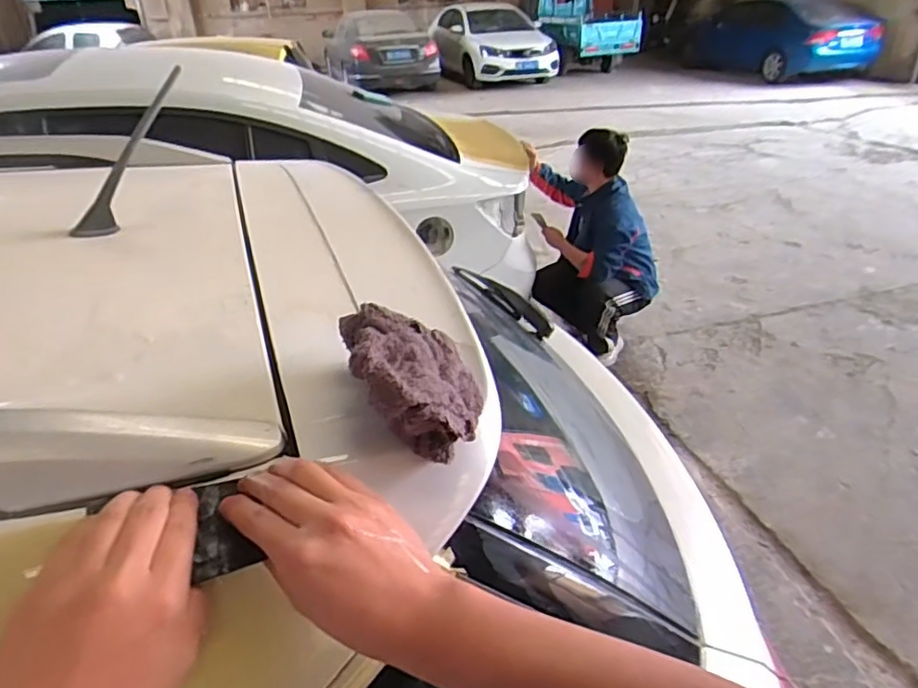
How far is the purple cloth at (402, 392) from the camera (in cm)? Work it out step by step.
Endpoints: (349, 314), (448, 463)
True span ≈ 14.2 cm
Apparent span = sqrt((448 - 349)^2 + (463 - 314)^2) = 179 px
Focal length ≈ 610 px
Depth = focal length * true span / apparent span = 610 * 14.2 / 179 = 48.4 cm
